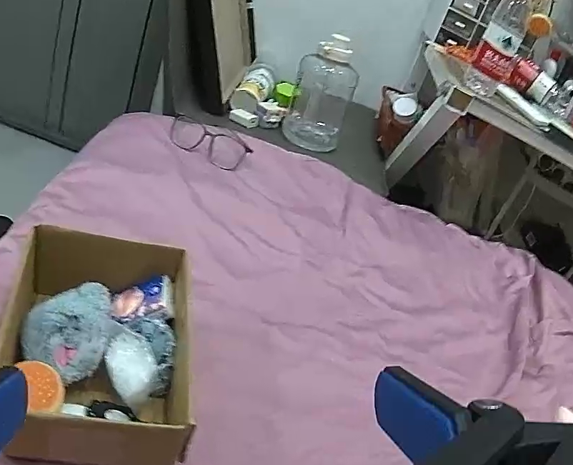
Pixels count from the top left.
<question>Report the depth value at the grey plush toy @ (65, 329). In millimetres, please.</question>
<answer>About 435 mm.</answer>
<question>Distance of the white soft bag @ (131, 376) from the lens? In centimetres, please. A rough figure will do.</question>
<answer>About 43 cm.</answer>
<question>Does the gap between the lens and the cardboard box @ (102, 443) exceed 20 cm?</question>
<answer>Yes.</answer>
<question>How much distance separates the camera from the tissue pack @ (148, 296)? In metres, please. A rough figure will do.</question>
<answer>About 0.50 m.</answer>
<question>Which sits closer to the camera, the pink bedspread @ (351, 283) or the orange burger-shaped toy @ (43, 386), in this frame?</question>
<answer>The orange burger-shaped toy.</answer>
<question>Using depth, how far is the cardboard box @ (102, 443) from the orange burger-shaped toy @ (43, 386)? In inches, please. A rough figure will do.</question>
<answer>About 3 in.</answer>
